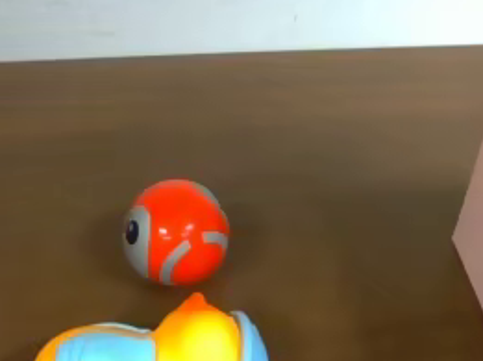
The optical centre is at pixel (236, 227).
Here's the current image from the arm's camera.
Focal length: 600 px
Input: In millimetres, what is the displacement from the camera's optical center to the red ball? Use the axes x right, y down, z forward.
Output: (-30, -1, 311)
